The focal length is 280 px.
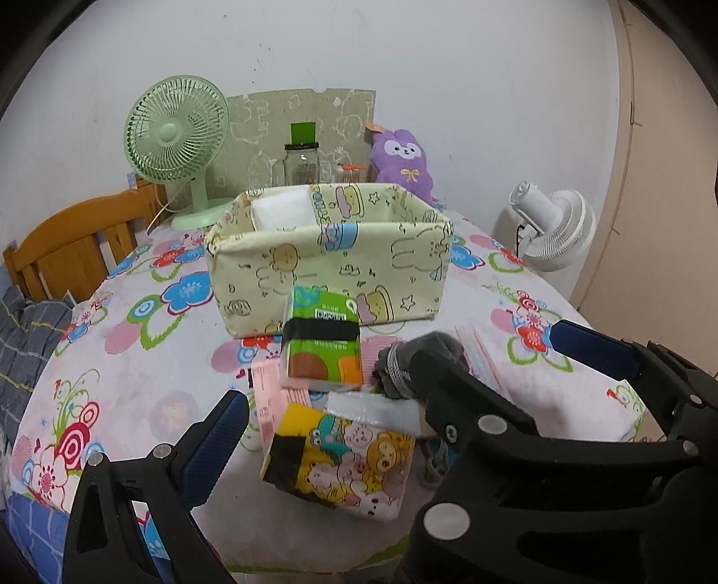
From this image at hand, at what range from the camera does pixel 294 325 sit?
0.182 metres

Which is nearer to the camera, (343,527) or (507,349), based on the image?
(343,527)

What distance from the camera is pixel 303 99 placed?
0.502m

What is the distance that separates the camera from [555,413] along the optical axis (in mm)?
172

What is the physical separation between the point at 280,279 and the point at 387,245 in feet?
0.272

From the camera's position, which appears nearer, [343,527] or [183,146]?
[343,527]

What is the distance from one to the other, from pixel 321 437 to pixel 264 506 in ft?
0.192

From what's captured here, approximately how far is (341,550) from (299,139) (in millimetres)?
602

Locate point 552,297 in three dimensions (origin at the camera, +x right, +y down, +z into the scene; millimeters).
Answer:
(256, -22, 308)

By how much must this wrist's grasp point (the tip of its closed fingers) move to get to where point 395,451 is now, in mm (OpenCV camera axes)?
(18, 38, 2)

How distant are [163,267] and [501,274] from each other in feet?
1.628

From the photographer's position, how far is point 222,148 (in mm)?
527

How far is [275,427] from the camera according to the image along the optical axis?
6.15 inches

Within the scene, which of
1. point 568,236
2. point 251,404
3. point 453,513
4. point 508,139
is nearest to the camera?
point 453,513

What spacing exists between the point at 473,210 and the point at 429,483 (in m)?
0.824

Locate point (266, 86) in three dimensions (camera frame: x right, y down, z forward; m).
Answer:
(-0.226, -0.535, 0.457)

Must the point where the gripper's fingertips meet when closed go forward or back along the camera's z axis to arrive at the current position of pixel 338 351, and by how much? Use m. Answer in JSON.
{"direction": "forward", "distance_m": 0.053}

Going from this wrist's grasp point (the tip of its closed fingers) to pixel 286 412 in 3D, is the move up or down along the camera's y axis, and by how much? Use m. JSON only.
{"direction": "down", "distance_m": 0.019}

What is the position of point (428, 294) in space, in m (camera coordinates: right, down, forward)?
(0.059, -0.017, 0.239)

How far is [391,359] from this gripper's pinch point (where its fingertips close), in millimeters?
45

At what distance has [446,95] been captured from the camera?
54.3 cm

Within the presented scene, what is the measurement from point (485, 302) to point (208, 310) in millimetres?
304

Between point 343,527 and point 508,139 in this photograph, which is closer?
point 343,527

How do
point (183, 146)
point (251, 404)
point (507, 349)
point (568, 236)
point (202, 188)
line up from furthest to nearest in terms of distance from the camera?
1. point (568, 236)
2. point (202, 188)
3. point (183, 146)
4. point (507, 349)
5. point (251, 404)

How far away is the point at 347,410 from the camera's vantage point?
0.530 ft

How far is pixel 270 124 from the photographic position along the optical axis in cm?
52.3

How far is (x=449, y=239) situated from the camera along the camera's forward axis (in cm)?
20.8
